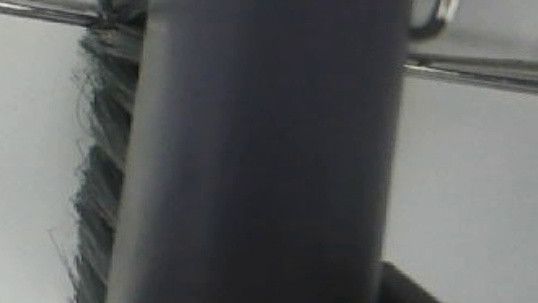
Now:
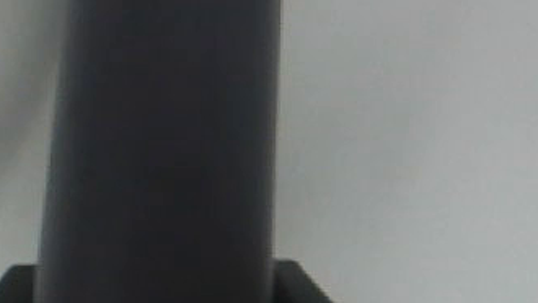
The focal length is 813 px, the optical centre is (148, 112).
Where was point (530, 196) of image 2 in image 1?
out of view
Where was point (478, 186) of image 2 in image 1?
out of view
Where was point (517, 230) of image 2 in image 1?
out of view
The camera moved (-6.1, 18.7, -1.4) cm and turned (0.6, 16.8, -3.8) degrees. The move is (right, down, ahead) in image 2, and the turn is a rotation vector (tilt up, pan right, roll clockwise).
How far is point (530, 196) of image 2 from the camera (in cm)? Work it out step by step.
In image 1: out of view, so can't triangulate
Estimated depth: about 28.7 cm
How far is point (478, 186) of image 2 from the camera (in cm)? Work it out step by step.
In image 1: out of view, so can't triangulate
Estimated depth: about 27.9 cm
